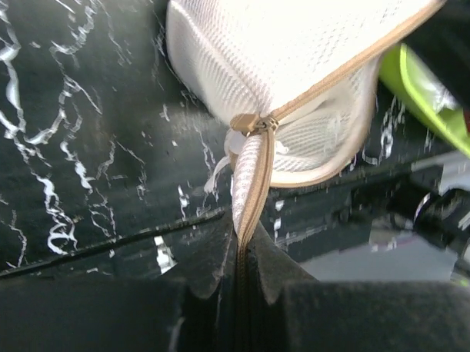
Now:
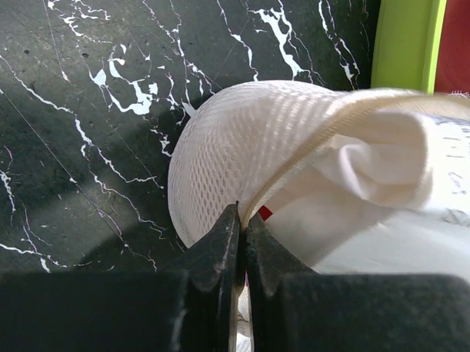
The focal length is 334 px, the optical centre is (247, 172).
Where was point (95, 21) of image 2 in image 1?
out of view
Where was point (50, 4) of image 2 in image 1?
out of view
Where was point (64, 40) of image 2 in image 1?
out of view
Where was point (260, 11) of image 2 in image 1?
out of view
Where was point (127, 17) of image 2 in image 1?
out of view
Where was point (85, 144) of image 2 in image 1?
out of view
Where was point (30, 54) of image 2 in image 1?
out of view
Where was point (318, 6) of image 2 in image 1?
out of view
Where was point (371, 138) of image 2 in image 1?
out of view
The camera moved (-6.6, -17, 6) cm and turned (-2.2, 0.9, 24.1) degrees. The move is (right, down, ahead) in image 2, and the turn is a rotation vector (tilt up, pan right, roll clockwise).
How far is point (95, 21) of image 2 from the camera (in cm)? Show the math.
Same point in image 1: out of view, so can't triangulate
Depth by eye ≈ 19.8 cm
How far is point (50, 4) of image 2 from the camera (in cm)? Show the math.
Same point in image 1: out of view, so can't triangulate
Depth by eye ≈ 18.4 cm
